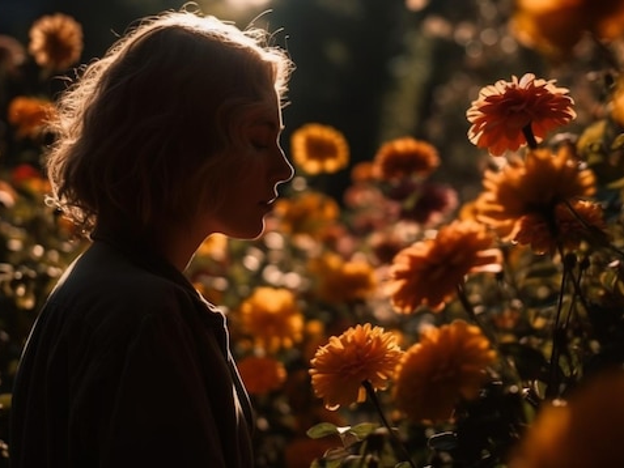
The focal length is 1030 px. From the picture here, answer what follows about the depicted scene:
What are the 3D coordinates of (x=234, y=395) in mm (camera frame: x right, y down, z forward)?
(-107, 223, 1421)

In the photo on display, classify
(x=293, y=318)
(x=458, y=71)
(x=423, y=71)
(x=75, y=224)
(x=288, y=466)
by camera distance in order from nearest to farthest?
(x=75, y=224)
(x=288, y=466)
(x=293, y=318)
(x=458, y=71)
(x=423, y=71)

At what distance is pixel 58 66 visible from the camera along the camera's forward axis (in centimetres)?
300

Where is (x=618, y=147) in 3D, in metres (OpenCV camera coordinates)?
(0.47, -0.13, 1.57)

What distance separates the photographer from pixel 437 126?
8.19 metres

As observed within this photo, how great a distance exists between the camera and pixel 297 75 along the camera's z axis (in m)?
13.7

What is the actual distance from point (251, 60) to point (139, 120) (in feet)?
0.64

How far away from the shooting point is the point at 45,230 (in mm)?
2885

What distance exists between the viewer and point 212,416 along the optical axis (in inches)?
51.9

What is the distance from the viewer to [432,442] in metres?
1.36

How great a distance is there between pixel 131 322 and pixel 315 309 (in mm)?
2130

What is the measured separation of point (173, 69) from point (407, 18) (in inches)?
592

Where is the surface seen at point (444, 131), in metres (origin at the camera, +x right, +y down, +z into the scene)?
(1.04, -0.81, 8.05)

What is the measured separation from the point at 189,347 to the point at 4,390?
0.97m

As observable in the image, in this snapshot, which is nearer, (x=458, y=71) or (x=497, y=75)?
(x=497, y=75)

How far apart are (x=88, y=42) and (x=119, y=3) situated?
0.84 meters

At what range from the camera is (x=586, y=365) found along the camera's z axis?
1.32 metres

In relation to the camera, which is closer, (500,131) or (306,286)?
(500,131)

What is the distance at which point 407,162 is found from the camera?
9.51ft

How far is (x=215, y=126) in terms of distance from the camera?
1473 millimetres

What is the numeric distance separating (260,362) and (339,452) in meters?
1.11

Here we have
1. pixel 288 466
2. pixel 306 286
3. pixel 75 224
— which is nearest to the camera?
pixel 75 224
